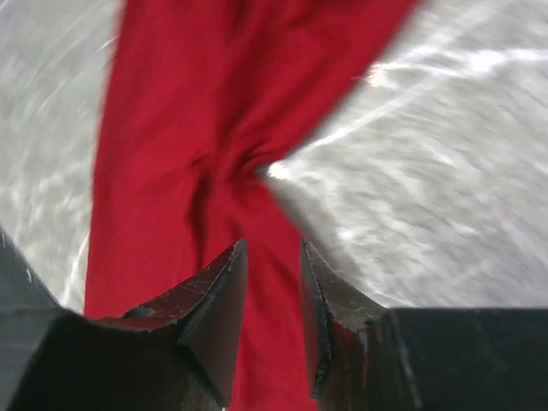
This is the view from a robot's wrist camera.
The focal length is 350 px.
Compute the depth of the surface at column 205, row 20 in camera coordinates. (in mm) about 263 millimetres
From the camera's point of view, is the surface at column 1, row 195 or the surface at column 341, row 122 farther away? the surface at column 1, row 195
does the surface at column 14, row 81 sit further than 200 millimetres away from the lens yes
Can you measure the surface at column 37, row 66 to the surface at column 15, row 171? (in mm) about 116 millimetres
Camera-to-surface at column 317, row 64 range? (in mm) about 236 millimetres
how far away is the surface at column 1, row 195 from the surface at column 317, row 64
(in mm) about 381 millimetres
